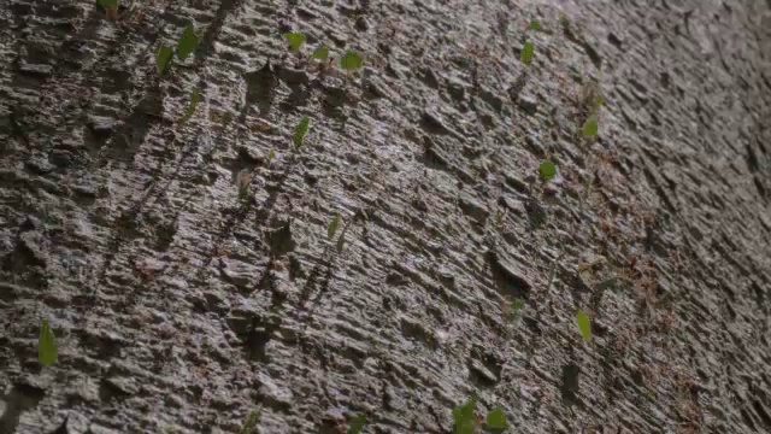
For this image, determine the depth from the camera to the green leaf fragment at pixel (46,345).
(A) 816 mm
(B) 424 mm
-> B
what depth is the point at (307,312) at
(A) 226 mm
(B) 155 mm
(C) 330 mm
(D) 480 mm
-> D
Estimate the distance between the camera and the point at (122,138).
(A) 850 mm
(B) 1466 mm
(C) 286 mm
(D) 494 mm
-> D
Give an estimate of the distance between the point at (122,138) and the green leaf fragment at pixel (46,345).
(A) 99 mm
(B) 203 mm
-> A
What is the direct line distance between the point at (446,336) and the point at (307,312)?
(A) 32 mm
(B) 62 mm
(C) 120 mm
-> B
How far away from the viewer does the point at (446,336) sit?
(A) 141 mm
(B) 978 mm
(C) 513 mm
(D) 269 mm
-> C
